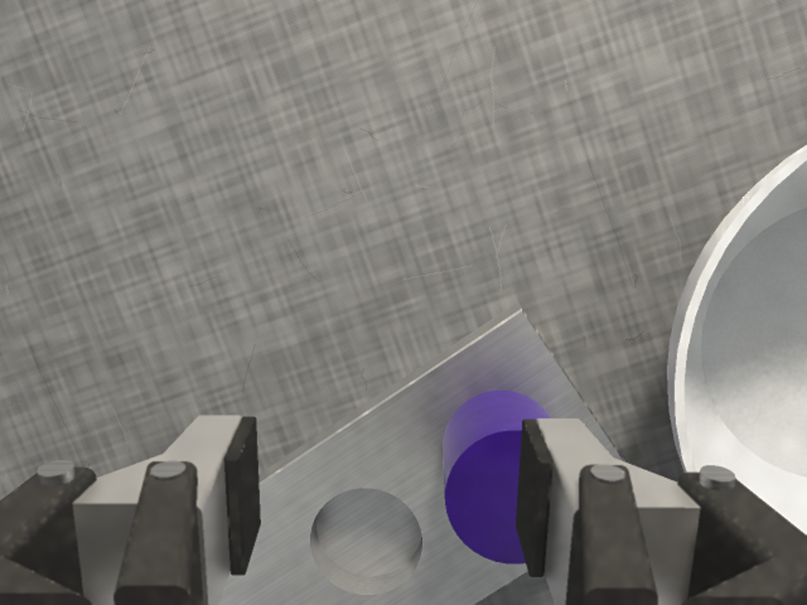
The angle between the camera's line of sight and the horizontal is 82 degrees.
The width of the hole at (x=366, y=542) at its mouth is 2.8 cm.
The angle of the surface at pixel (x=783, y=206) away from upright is 33 degrees.
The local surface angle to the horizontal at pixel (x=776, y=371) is 0 degrees.
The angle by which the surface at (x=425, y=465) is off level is 0 degrees.
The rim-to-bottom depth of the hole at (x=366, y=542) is 1.0 cm.
